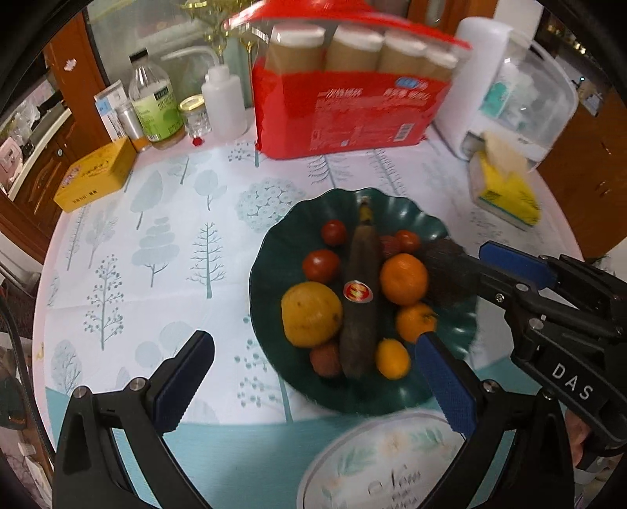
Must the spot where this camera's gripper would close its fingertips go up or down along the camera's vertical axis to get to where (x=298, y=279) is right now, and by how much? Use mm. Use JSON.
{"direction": "up", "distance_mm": 21}

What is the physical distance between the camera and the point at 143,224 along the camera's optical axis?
0.895ft

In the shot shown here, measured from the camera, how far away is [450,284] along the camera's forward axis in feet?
0.66

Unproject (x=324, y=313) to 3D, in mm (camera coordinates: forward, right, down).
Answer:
(187, 10, 37)

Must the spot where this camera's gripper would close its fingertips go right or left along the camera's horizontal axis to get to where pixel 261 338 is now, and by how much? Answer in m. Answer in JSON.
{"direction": "left", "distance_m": 0.043}

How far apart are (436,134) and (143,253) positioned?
1.789ft

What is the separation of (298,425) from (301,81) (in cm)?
34.2

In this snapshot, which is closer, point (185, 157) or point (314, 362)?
point (314, 362)

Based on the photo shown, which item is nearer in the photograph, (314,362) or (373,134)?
(314,362)

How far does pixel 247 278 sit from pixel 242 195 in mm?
116

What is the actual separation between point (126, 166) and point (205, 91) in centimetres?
19.5

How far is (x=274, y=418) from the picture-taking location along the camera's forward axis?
19.2 cm

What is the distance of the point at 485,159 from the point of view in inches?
11.42

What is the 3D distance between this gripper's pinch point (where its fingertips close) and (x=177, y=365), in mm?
74

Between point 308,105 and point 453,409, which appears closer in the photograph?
point 453,409

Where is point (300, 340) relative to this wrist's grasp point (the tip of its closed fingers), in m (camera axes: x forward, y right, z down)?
(0.057, -0.009, 0.026)

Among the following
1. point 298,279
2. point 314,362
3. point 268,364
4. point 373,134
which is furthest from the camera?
point 373,134

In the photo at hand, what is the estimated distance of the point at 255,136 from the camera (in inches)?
13.80

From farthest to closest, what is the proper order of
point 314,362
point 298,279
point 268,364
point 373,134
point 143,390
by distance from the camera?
point 373,134
point 298,279
point 268,364
point 314,362
point 143,390

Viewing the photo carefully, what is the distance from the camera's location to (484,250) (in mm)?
137

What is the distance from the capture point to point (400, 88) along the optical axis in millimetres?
230

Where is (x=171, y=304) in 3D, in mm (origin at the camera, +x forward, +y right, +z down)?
(232, -155, 43)

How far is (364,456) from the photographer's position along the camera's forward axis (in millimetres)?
177

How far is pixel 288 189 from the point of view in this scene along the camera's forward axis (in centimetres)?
30.3

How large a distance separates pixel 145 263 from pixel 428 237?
13.62 inches

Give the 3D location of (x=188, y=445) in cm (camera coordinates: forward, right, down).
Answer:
(17.0, -12.6, 18.4)

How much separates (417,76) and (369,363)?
333 mm
